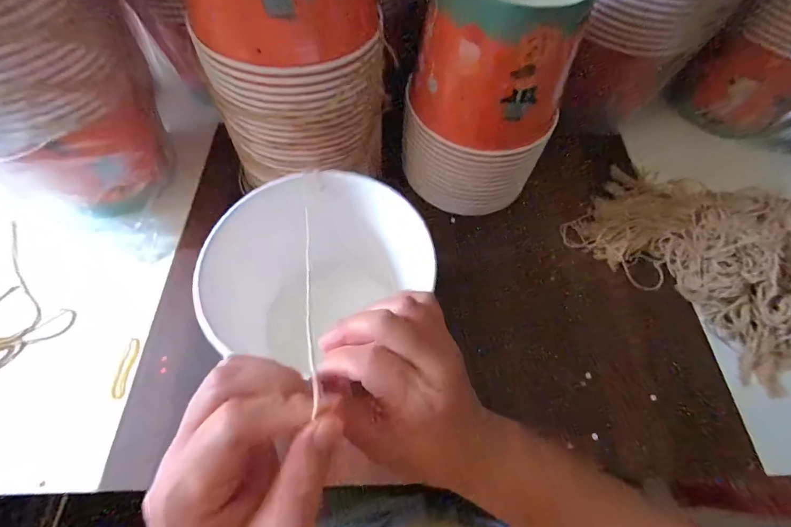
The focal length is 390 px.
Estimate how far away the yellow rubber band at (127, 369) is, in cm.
36.0
